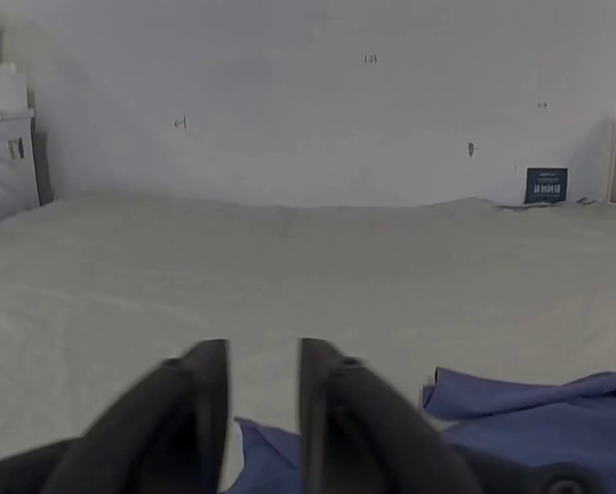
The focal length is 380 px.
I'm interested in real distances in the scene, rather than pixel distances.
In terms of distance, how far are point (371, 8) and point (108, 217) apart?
1.028 meters

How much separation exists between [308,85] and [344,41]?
0.184 metres

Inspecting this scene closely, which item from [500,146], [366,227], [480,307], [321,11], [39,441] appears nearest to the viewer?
[39,441]

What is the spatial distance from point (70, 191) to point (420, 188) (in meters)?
1.330

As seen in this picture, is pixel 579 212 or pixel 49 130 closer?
pixel 579 212

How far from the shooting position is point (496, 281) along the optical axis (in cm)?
65.1

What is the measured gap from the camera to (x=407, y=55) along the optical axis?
41.82 inches

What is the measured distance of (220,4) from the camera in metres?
1.032

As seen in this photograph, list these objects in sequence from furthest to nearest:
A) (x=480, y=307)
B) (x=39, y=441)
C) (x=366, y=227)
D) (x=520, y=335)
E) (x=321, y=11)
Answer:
(x=321, y=11), (x=366, y=227), (x=480, y=307), (x=520, y=335), (x=39, y=441)

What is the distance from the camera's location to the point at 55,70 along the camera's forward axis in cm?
113.5

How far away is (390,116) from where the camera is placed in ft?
3.725

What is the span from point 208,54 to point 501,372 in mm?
1178

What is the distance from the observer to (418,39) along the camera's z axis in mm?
1041

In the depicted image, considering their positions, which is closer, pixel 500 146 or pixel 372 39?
pixel 372 39

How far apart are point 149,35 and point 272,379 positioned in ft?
3.927

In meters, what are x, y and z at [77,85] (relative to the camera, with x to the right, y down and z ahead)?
(-0.873, -0.589, 1.155)

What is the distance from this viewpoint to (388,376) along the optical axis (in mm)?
443

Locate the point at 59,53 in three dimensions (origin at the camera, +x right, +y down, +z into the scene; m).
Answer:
(-0.963, -0.720, 1.111)

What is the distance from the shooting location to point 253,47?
1.082 m

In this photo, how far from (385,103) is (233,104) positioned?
493 millimetres

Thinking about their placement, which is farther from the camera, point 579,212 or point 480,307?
point 579,212

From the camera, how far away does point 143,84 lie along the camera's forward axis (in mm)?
1144

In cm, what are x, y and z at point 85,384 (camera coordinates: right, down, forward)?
(-25.8, 17.7, 38.7)
